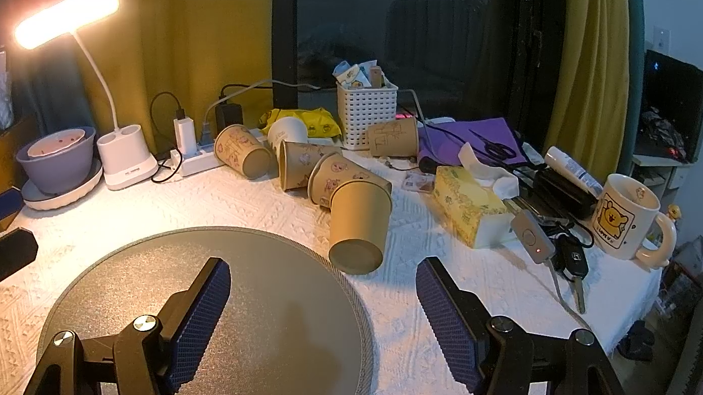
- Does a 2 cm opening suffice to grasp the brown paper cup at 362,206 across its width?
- no
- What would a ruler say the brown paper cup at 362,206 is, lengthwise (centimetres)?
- roughly 9.7 cm
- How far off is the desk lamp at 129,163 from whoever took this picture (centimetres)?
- roughly 47.8 cm
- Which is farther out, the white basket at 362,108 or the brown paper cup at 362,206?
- the white basket
